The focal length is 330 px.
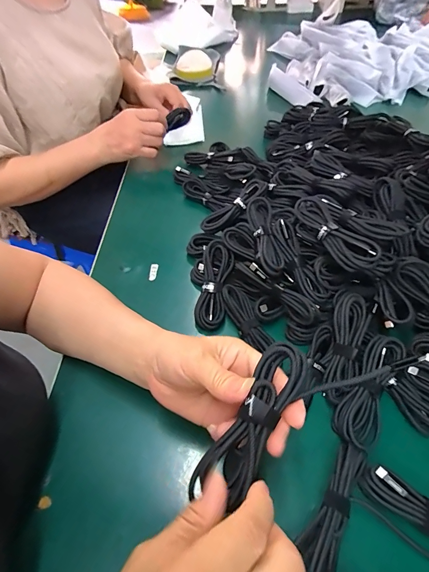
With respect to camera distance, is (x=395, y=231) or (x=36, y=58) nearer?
(x=395, y=231)

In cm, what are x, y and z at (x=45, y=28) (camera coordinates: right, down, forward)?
(-27.2, -41.4, 52.3)

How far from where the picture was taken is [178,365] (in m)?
0.242

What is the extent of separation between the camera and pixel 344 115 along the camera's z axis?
0.568m

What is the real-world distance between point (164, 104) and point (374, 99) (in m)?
0.469

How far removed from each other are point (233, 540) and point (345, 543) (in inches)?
7.03

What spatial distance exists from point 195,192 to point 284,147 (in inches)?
7.76

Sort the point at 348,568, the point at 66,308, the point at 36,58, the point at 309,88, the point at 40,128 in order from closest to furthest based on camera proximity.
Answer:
the point at 348,568 → the point at 66,308 → the point at 36,58 → the point at 40,128 → the point at 309,88

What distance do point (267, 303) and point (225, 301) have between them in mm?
50

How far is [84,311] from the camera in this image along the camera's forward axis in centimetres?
33.6

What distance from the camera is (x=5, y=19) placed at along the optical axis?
0.472 metres

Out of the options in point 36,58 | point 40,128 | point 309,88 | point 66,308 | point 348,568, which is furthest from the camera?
point 309,88

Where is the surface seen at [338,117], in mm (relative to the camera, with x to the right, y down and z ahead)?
(216, -295, 569)

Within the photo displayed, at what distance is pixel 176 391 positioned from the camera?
0.860 feet

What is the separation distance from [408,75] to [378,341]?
692 millimetres

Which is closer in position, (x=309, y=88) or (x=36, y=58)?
(x=36, y=58)

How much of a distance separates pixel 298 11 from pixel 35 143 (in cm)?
109.1

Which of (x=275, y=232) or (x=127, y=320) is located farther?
(x=275, y=232)

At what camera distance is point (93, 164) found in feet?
1.820

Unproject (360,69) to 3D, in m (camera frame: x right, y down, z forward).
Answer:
(0.339, -0.502, 0.756)

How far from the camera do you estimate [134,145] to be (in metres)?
0.534

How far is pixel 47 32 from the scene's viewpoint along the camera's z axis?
52.6cm

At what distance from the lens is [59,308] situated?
0.343 m
